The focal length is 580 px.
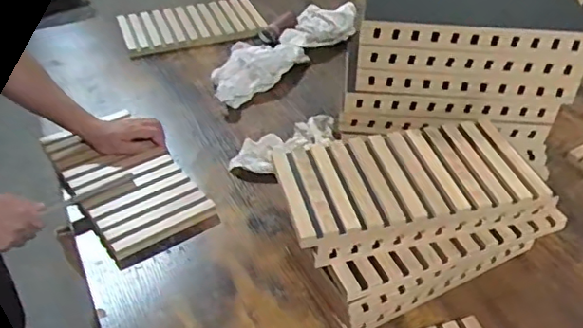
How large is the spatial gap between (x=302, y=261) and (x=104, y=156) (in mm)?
438

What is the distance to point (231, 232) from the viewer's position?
38.45 inches

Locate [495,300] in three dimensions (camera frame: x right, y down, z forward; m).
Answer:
(0.317, 0.212, 0.896)

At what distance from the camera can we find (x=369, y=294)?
77.7 cm

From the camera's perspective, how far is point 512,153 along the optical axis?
886 millimetres

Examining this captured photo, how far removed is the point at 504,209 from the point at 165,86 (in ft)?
2.548

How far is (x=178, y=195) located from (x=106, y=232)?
13.7 centimetres

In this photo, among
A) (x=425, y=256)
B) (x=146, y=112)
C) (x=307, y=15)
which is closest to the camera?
(x=425, y=256)

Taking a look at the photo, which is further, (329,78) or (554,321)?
(329,78)

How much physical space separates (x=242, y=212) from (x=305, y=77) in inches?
19.44

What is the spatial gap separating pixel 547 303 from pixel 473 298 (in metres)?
0.111

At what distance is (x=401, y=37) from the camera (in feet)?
3.130

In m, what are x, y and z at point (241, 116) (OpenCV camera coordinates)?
(-0.112, -0.108, 1.298)

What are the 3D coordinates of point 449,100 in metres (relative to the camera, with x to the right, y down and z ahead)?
(0.280, -0.112, 1.018)

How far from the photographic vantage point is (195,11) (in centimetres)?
163.0

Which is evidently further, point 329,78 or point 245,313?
point 329,78

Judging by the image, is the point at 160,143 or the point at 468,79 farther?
the point at 160,143

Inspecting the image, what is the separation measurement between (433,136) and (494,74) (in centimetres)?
16.9

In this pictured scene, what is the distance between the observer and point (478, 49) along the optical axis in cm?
95.8

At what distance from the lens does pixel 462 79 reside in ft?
3.249

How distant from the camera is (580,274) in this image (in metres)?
0.922

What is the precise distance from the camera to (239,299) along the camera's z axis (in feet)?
2.882

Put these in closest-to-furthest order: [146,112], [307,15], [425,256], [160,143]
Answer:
[425,256] → [160,143] → [146,112] → [307,15]
